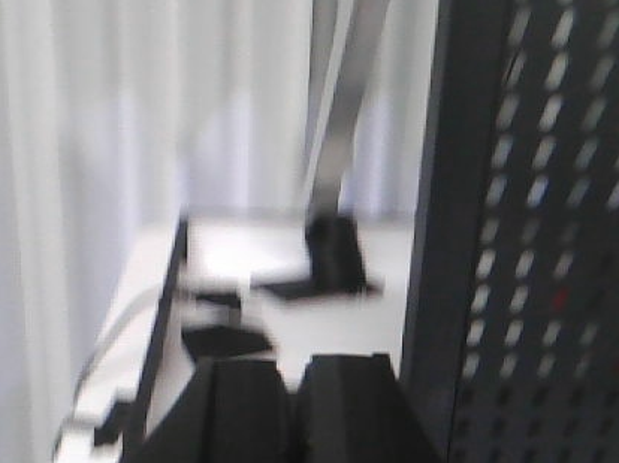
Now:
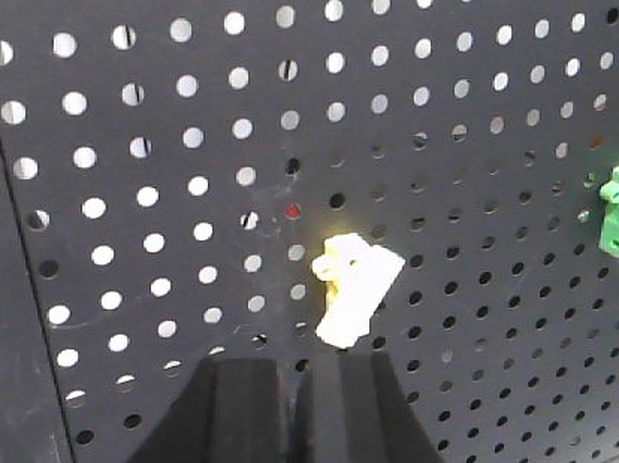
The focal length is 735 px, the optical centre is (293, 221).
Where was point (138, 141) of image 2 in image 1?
[576, 189]
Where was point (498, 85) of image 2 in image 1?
out of view
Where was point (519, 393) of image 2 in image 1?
out of view
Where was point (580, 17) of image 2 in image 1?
out of view
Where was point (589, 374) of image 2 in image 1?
out of view
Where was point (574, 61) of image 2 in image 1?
out of view
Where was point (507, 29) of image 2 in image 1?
out of view
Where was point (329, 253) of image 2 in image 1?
out of view
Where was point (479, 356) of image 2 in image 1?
out of view
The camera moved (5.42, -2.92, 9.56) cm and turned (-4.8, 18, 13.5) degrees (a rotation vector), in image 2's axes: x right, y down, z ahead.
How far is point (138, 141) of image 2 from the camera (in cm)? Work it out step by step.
Same point in image 1: (576, 189)
Lens distortion: small
Corrected for the turn = (576, 189) rotated by (4.8, -18, -13.5) degrees = (314, 95)
Disparity in x = 314 - 138 = 176 px
Pixels from centre = 314 - 293 = 21 px
Depth = (focal length * move right - pixels from centre * move ahead) / disparity = (735 * 5.42 - 21 * 9.56) / 176 = (3983.7 - 200.76) / 176 = 3782.94 / 176 = 21.5 cm
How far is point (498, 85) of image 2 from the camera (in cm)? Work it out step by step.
Same point in image 1: out of view, so can't triangulate
Estimated depth ~ 25.9 cm
